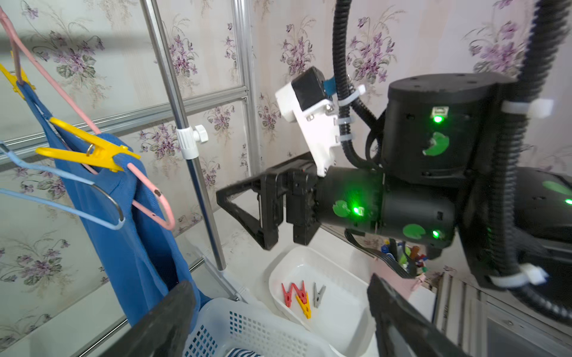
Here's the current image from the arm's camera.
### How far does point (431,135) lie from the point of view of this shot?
approximately 12.0 centimeters

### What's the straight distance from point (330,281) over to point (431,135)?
approximately 50.5 centimeters

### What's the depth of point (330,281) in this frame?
approximately 53.4 centimeters

